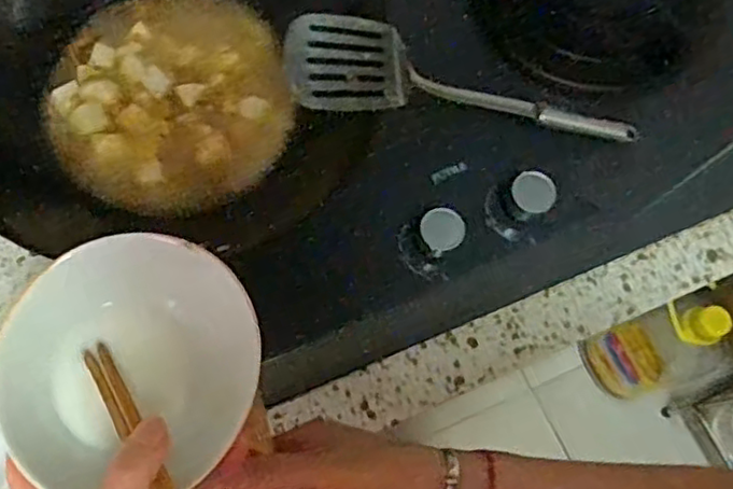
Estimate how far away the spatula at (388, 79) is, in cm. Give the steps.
Edge pixels: (289, 90), (632, 126)
Real size ≈ 28.5 cm
Size in pixels = sqrt((632 - 289)^2 + (126 - 90)^2) = 345 px
Focal length ≈ 690 px
Distance from the camera = focal length * real size / size in pixels = 690 * 28.5 / 345 = 57.0 cm
